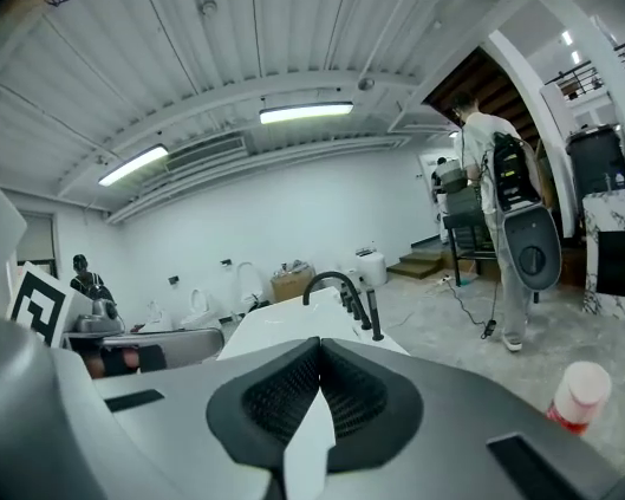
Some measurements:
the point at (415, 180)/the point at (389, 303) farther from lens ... The point at (415, 180).
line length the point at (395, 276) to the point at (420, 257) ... 2.4 ft.
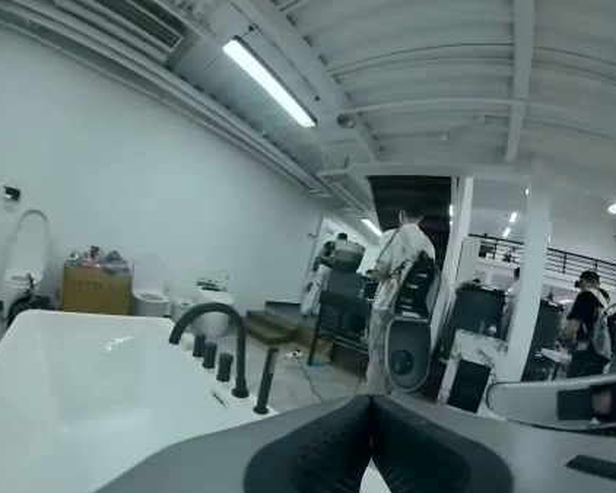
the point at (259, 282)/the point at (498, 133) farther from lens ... The point at (259, 282).
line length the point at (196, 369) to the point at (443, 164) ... 12.1 ft.
